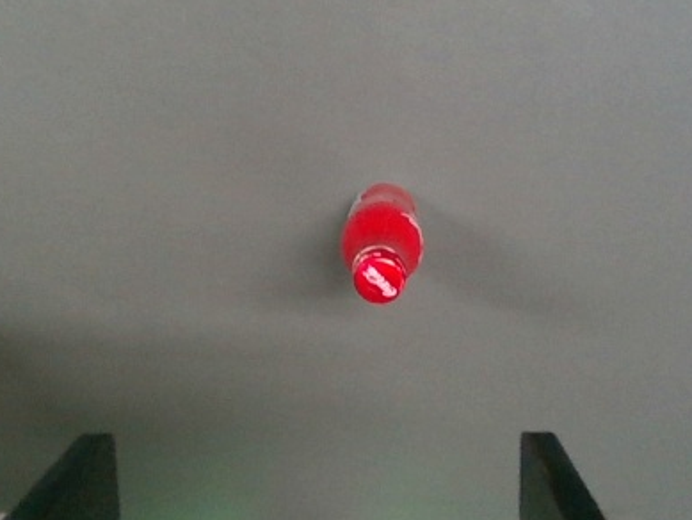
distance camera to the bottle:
39.3 cm
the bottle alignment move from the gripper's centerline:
2.5 cm right, 0.5 cm up
